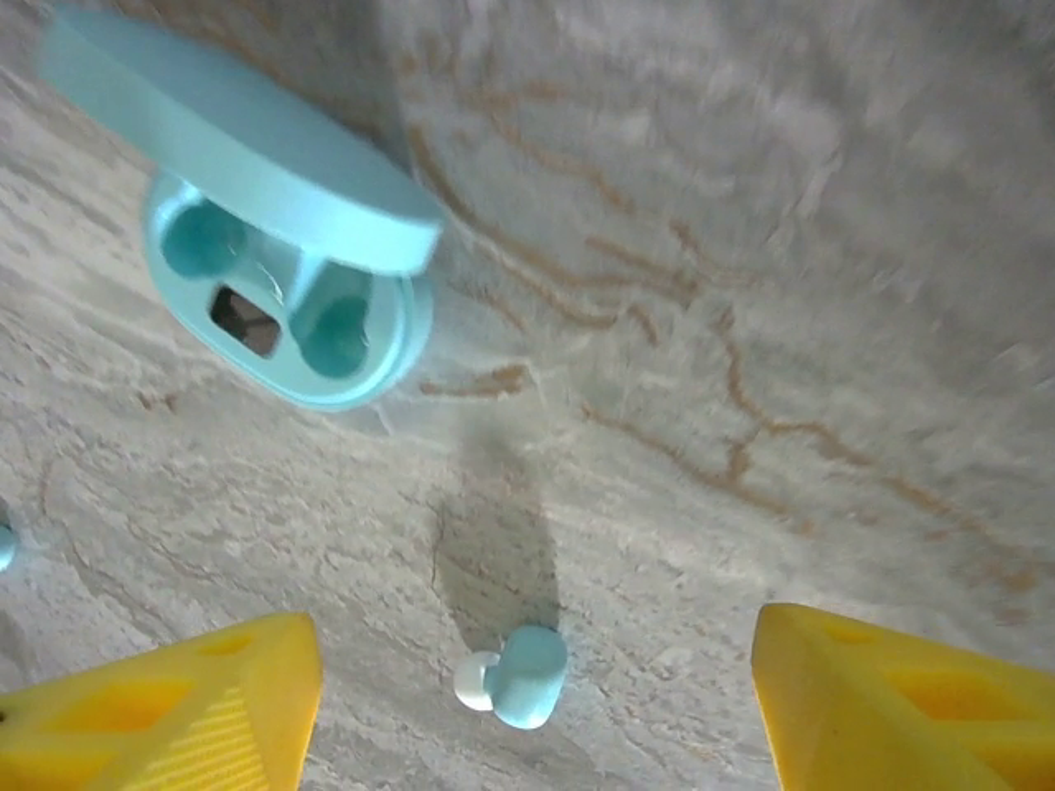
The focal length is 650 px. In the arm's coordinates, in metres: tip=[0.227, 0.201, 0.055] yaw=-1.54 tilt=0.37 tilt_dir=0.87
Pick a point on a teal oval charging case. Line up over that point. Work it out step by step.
Teal oval charging case: at (276, 213)
Where the gripper would land: (590, 531)
Offset right in the image ~ -0.028 m
Offset up in the image ~ 0.061 m
Image right, in the arm's axes = (cos(yaw), sin(yaw)) = (cos(-1.54), sin(-1.54)) = (0.031, -1.000)
Image up, in the arm's axes = (-sin(yaw), cos(yaw)) = (1.000, 0.031)
Move = offset right * image right + offset up * image up = -0.028 * (0.031, -1.000) + 0.061 * (1.000, 0.031) = (0.060, 0.030) m
Target = tip + move = (0.227, 0.201) + (0.060, 0.030) = (0.287, 0.231) m
Distance to move = sqrt(0.060**2 + 0.030**2) = 0.067 m
Lined up to begin with (within 0.02 m)? 0.067 >= 0.02, so no
